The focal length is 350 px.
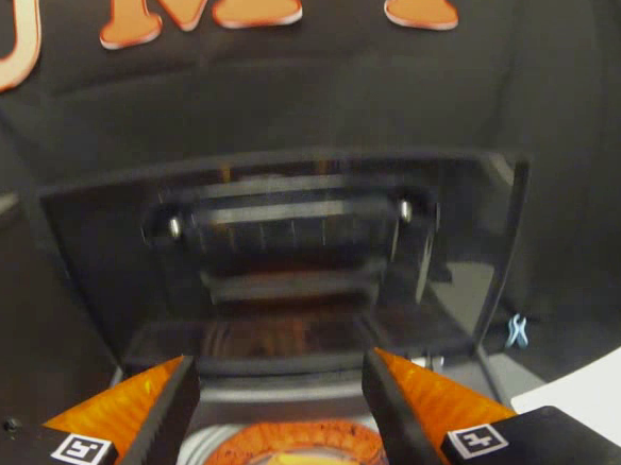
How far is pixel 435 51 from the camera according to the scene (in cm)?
56.7

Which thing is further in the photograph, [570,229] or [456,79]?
[570,229]

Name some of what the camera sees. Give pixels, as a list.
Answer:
- dark glass lid [279,244]

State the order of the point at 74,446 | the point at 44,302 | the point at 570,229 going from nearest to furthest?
the point at 74,446, the point at 44,302, the point at 570,229

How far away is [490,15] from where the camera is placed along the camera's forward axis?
0.519 meters

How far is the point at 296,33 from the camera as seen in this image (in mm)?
527

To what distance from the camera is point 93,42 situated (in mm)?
480

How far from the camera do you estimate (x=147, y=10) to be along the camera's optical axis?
1.513ft

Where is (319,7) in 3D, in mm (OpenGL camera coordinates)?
(28, 461, -502)

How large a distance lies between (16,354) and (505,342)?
1421 mm

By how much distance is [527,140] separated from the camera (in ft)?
2.267

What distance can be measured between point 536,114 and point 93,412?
0.919 m

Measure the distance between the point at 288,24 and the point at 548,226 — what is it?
882 millimetres

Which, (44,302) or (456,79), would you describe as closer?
(44,302)

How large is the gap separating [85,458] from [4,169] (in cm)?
92.4

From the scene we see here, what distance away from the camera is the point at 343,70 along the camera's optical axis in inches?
22.71

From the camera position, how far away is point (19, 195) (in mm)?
651

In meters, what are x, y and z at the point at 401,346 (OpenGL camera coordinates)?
(0.090, -0.127, -0.316)
